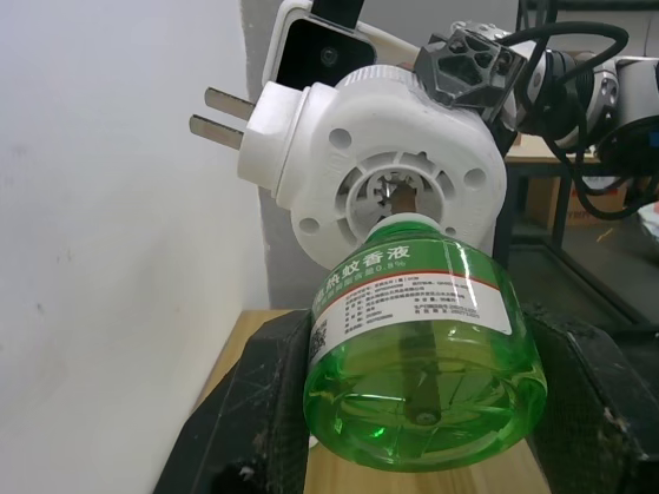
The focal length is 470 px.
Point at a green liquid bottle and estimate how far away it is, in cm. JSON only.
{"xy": [426, 380], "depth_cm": 7.1}
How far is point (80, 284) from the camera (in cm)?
28.2
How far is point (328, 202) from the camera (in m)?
0.123
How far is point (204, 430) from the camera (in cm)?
6.0
